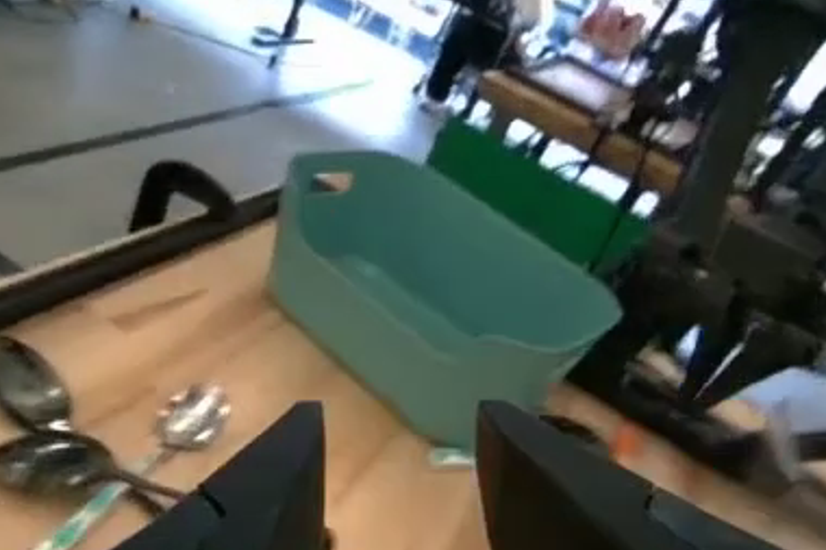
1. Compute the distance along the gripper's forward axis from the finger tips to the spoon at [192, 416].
12.0 inches
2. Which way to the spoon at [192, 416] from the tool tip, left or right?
left
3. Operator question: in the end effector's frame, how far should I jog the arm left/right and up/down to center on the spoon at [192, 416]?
left 4.1 inches / down 6.4 inches
